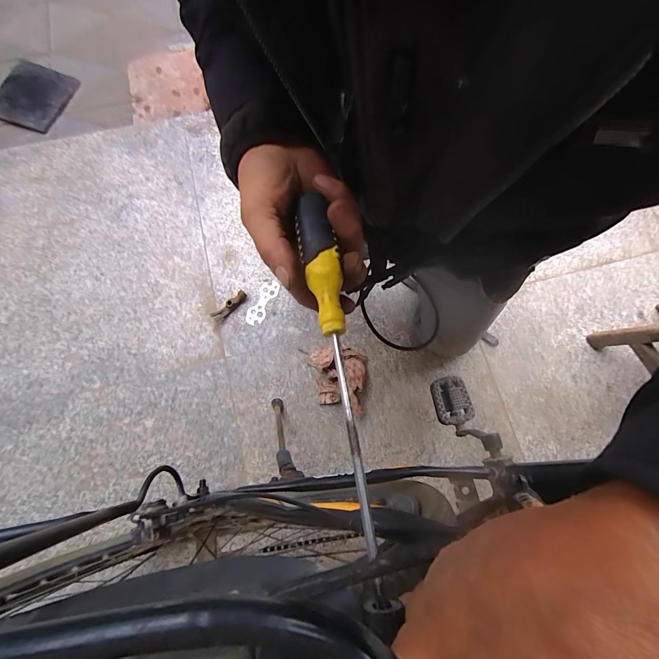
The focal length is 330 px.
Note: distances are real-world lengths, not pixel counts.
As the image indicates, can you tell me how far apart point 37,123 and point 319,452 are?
1.410 metres

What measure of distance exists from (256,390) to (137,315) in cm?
36.0

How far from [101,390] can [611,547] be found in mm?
920

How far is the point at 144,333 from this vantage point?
2.672 feet

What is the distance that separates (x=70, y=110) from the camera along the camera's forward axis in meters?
1.129

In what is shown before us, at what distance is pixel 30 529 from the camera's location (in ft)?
0.794

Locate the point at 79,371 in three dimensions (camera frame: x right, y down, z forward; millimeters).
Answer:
(-596, 100, 782)

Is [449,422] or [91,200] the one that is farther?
[91,200]

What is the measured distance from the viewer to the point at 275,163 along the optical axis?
0.222m

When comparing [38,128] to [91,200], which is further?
[38,128]

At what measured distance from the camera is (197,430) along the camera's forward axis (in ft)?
2.484

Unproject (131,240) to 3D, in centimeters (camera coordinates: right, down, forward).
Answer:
(-53.4, -23.9, 88.3)

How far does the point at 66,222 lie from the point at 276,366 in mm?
701

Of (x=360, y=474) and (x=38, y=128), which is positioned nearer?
(x=360, y=474)

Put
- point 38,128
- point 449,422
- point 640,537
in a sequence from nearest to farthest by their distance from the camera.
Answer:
point 640,537, point 449,422, point 38,128

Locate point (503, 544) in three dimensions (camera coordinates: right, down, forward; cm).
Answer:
(5.8, 7.2, 10.9)

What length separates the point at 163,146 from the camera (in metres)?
0.947

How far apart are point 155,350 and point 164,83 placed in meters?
1.001

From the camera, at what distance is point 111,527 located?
68.1cm

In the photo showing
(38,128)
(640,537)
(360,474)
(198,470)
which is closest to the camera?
(640,537)

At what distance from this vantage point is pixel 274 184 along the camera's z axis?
0.715ft

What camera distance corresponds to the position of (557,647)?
86mm

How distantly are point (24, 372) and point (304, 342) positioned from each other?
0.658 metres
